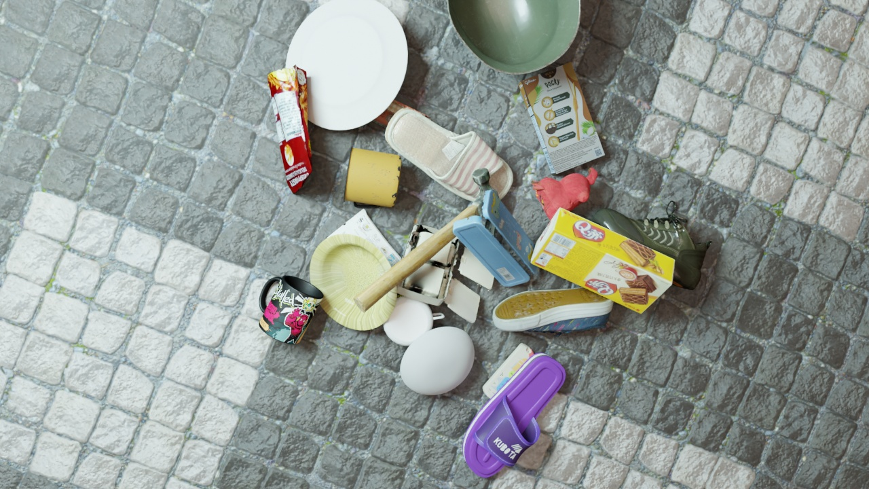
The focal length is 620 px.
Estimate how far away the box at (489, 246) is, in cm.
114.0
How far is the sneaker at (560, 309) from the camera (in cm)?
119.2
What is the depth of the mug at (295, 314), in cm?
114.3
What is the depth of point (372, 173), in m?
1.093
